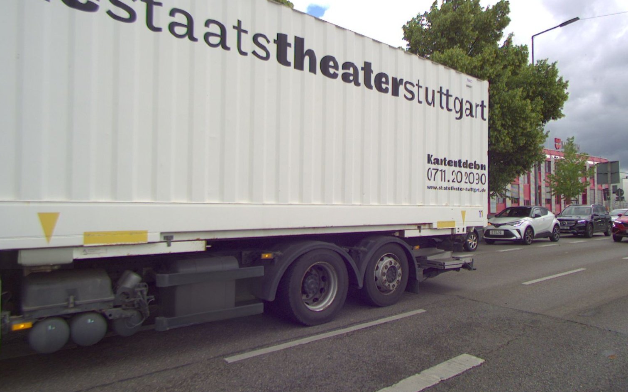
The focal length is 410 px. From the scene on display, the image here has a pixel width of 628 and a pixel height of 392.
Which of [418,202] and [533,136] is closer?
[418,202]

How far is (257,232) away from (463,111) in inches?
168

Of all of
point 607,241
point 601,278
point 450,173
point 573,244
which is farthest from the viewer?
point 607,241

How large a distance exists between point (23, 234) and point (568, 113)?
2102 centimetres

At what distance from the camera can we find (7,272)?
3.61m

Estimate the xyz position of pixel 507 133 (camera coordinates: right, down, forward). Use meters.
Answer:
(7.87, -2.44, 16.33)

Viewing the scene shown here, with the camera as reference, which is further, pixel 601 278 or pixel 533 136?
pixel 533 136

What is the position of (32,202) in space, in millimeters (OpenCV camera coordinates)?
(-2200, 47, 3365)

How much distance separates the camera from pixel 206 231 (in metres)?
4.29

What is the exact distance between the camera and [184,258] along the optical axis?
4626 millimetres

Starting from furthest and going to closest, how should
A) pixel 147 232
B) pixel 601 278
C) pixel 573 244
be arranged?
pixel 573 244, pixel 601 278, pixel 147 232

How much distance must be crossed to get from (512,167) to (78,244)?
792 inches

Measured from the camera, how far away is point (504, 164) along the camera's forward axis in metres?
20.2

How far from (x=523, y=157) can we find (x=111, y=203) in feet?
69.4

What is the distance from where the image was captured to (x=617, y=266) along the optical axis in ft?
30.5

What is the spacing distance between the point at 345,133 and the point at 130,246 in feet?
9.28

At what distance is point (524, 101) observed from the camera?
16265 millimetres

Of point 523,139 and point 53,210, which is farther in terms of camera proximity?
point 523,139

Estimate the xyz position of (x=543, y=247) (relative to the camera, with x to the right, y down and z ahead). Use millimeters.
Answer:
(7794, 1661, 13525)

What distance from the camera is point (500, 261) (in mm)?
10126

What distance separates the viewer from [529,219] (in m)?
15.6

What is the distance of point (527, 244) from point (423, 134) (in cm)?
1108

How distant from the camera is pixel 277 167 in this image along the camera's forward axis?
4.72 meters
